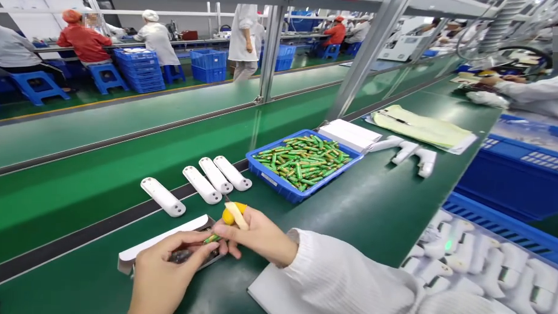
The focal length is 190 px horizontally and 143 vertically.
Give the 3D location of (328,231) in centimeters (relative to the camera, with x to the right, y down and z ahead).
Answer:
(8.7, 18.5, 41.7)

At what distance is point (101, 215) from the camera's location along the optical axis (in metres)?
0.345

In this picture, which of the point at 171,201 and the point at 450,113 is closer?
the point at 171,201

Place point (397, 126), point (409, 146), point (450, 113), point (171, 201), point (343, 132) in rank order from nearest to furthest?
point (171, 201)
point (343, 132)
point (409, 146)
point (397, 126)
point (450, 113)

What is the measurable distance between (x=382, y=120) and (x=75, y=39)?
10.434 ft

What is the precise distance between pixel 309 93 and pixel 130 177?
85.1 centimetres

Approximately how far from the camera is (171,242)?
0.706 feet

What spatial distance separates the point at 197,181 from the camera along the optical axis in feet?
1.392

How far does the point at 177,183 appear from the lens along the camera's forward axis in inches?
16.62

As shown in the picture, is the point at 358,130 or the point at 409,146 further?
the point at 409,146

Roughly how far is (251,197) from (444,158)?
0.644m

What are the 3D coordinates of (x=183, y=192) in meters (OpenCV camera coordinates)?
(-0.219, 0.111, 0.414)

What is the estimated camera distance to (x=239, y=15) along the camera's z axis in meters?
1.759

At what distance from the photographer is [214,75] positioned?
9.410 ft

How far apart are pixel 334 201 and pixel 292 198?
0.107 meters

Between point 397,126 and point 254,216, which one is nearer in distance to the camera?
point 254,216

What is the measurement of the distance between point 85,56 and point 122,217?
3.086 m

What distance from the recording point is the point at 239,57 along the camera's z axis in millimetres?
2222

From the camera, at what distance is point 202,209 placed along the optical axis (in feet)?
1.350

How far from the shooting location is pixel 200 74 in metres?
2.787

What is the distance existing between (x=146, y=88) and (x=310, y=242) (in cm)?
321.6

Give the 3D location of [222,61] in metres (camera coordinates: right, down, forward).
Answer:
(-0.912, -2.094, 2.819)

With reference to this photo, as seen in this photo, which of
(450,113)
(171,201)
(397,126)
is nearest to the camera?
(171,201)
